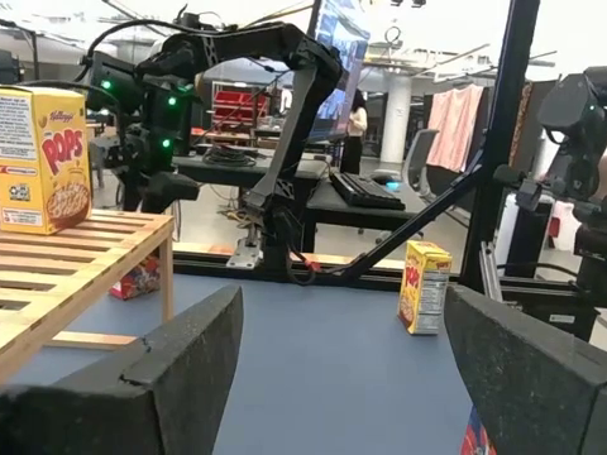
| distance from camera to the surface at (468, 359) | 4 in |
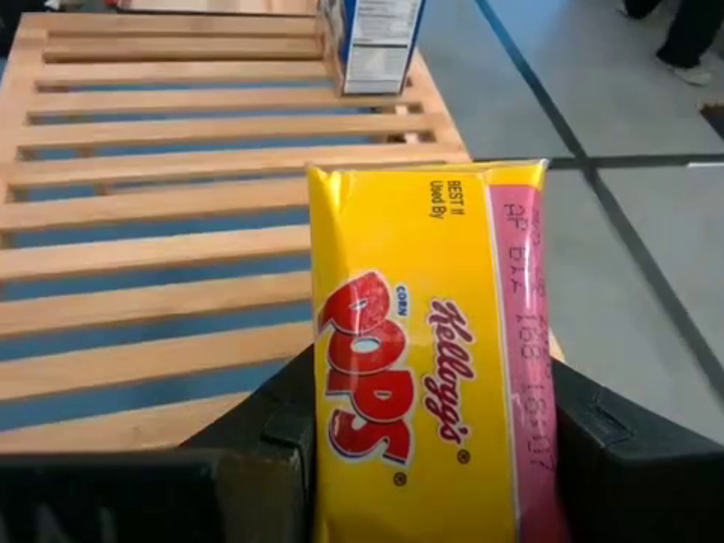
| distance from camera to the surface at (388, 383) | 3 in |
